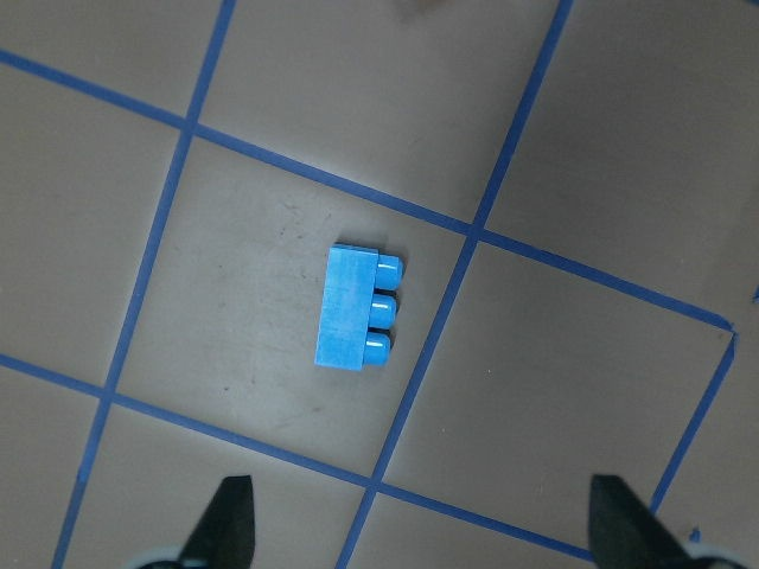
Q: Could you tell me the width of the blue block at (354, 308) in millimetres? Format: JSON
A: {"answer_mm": 57}
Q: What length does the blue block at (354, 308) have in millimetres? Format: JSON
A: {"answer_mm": 96}
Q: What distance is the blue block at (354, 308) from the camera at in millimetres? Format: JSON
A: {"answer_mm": 427}
